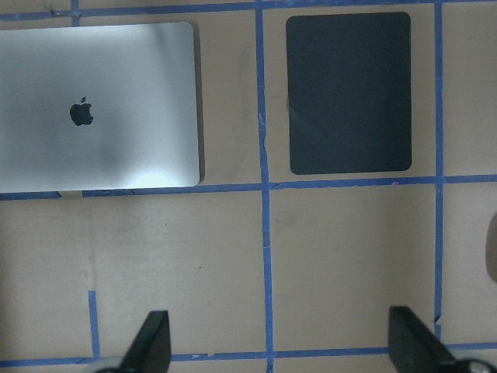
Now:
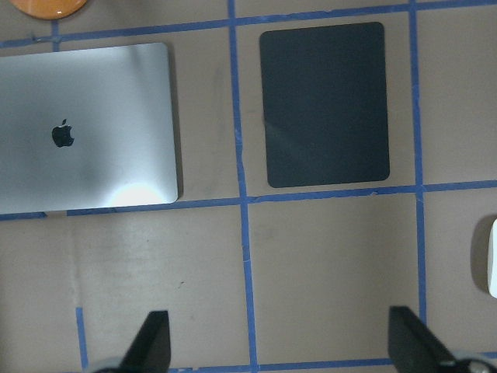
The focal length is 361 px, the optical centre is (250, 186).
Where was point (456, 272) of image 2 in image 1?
[470, 263]
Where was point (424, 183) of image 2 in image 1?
[444, 174]
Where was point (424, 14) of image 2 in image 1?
[449, 6]
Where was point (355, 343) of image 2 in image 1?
[370, 331]
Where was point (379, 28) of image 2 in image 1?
[405, 18]
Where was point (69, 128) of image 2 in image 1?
[88, 106]
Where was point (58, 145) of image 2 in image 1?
[77, 123]
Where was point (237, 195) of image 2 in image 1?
[259, 181]
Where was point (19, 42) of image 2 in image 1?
[37, 15]
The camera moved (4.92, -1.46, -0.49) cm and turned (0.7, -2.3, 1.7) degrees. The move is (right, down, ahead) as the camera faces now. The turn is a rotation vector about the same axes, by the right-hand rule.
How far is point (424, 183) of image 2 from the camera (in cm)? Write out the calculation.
In image 1: (444, 174)
Lens distortion: small
With the camera's turn undone = (444, 174) rotated by (-0.7, 2.3, -1.7) degrees = (463, 172)
Shift in x = 463 - 424 = 39 px
Pixels from centre = 463 - 250 = 213 px
Depth = (focal length * move right - pixels from centre * move ahead) / shift = (361 * 4.92 - 213 * (-0.49)) / 39 = (1776.12 - (-104.37)) / 39 = 1880.49 / 39 = 48.2 cm
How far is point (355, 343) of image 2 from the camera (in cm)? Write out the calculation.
In image 1: (370, 331)
Lens distortion: small
With the camera's turn undone = (370, 331) rotated by (-0.7, 2.3, -1.7) degrees = (391, 334)
Shift in x = 391 - 355 = 36 px
Pixels from centre = 391 - 250 = 141 px
Depth = (focal length * move right - pixels from centre * move ahead) / shift = (361 * 4.92 - 141 * (-0.49)) / 36 = (1776.12 - (-69.09)) / 36 = 1845.21 / 36 = 51.3 cm
